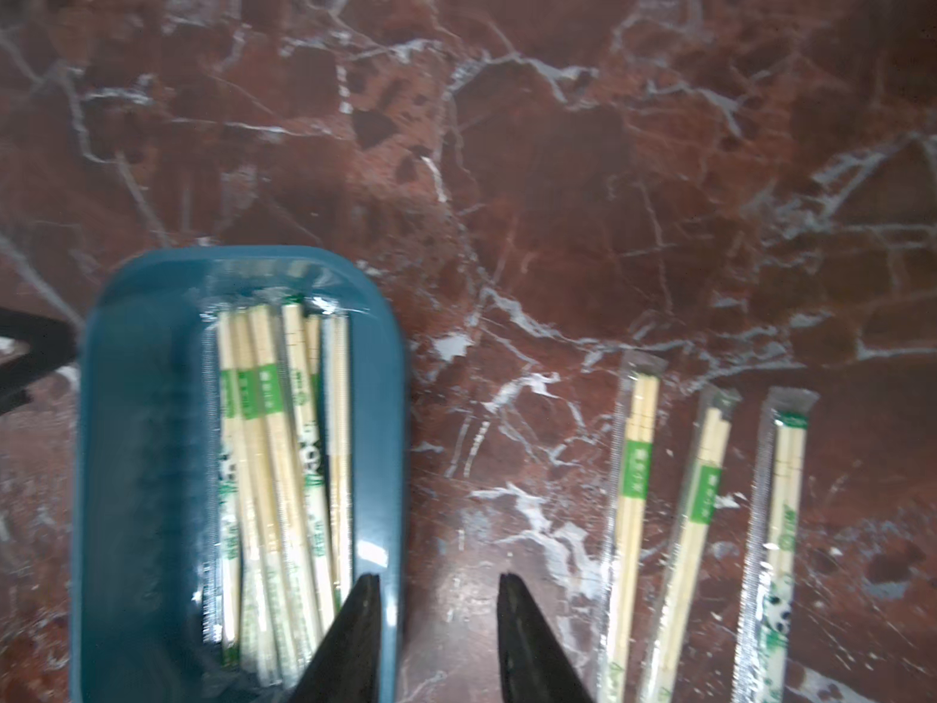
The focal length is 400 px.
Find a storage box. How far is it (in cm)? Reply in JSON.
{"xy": [137, 435], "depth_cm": 22.7}
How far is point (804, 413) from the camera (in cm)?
19.3
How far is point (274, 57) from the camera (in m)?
0.254
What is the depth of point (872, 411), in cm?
19.2
